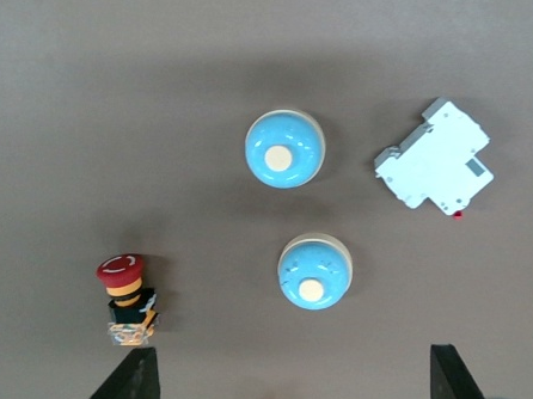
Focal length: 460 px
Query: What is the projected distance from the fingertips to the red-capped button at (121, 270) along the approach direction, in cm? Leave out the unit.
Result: 22.9
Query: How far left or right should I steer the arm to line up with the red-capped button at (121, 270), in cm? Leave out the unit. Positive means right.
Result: -16.1
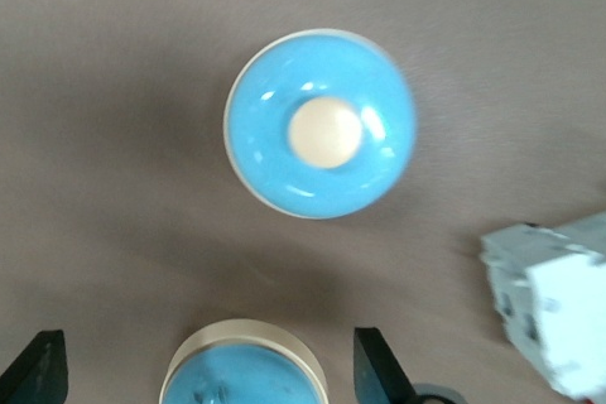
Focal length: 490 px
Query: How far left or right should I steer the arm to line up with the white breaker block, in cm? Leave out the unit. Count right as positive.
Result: 10.6
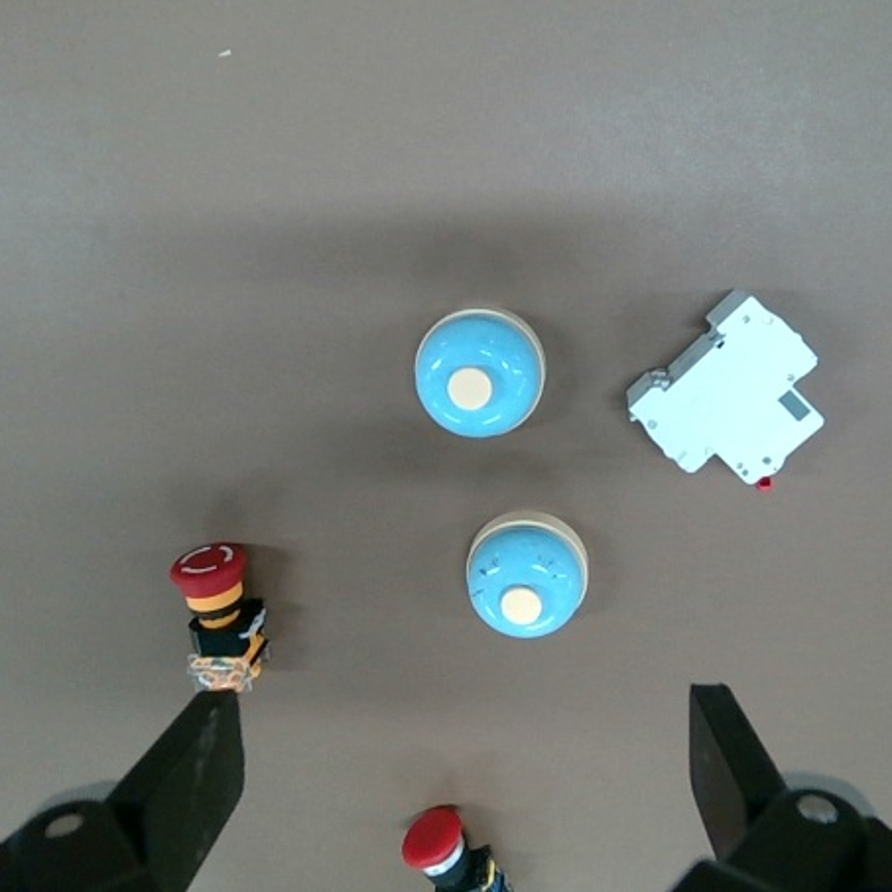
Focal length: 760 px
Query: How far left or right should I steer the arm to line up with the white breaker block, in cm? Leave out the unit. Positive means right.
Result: 10.8
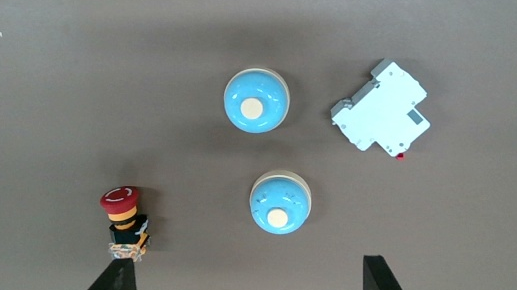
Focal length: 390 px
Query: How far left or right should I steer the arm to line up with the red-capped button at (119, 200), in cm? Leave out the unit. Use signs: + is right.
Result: -14.8
